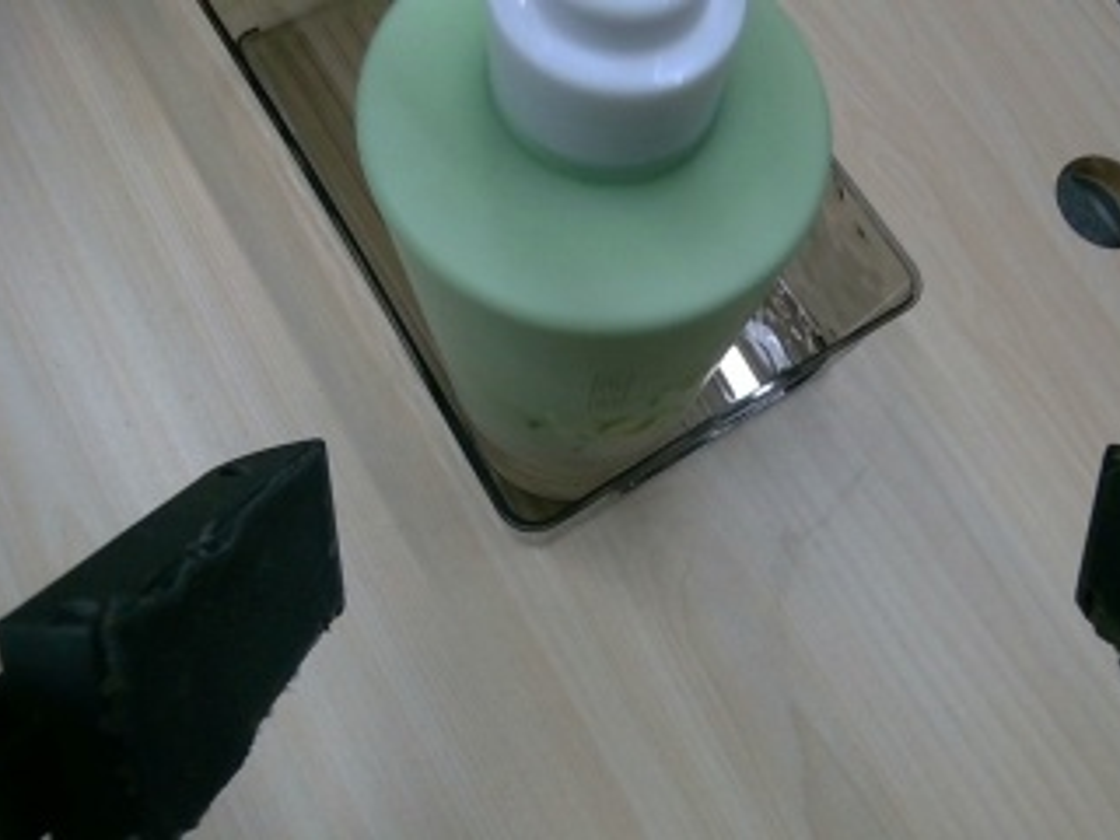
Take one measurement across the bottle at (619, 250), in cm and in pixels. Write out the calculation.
Physical size ≈ 6.2 cm
Endpoints: (400, 250), (792, 250)
Size in pixels = 792 - 400 = 392 px
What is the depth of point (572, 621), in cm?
28.4
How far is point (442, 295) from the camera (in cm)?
12.5
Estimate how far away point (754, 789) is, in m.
0.28
